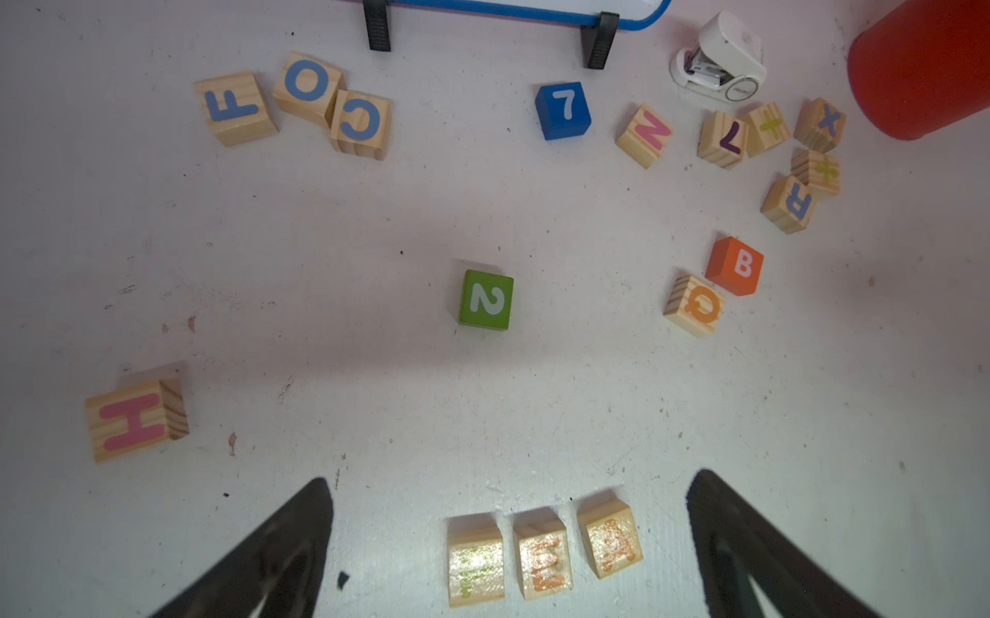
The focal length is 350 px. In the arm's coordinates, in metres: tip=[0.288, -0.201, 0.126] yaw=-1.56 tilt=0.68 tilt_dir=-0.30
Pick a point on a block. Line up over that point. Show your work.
Block: at (235, 108)
Where the gripper would land: (450, 430)
Gap right in the image ~ -0.122 m
Gap up in the image ~ 0.167 m
Image right, in the arm's axes = (cos(yaw), sin(yaw)) = (cos(-1.56), sin(-1.56)) = (0.011, -1.000)
Image up, in the arm's axes = (-sin(yaw), cos(yaw)) = (1.000, 0.011)
Move = gap right * image right + gap up * image up = -0.122 * (0.011, -1.000) + 0.167 * (1.000, 0.011) = (0.166, 0.124) m
Goal = tip + move = (0.288, -0.201) + (0.166, 0.124) = (0.454, -0.077) m
Distance to move = sqrt(0.166**2 + 0.124**2) = 0.207 m
Lined up to begin with (within 0.02 m)? 0.207 >= 0.02, so no
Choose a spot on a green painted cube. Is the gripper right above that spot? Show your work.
Green painted cube: at (486, 299)
Where the gripper would land: (450, 430)
Gap right in the image ~ 0.019 m
Gap up in the image ~ 0.072 m
Image right, in the arm's axes = (cos(yaw), sin(yaw)) = (cos(-1.56), sin(-1.56)) = (0.011, -1.000)
Image up, in the arm's axes = (-sin(yaw), cos(yaw)) = (1.000, 0.011)
Move = gap right * image right + gap up * image up = 0.019 * (0.011, -1.000) + 0.072 * (1.000, 0.011) = (0.072, -0.018) m
Goal = tip + move = (0.288, -0.201) + (0.072, -0.018) = (0.360, -0.219) m
Distance to move = sqrt(0.072**2 + (-0.018)**2) = 0.074 m
Lined up (within 0.02 m)? 0.074 >= 0.02, so no
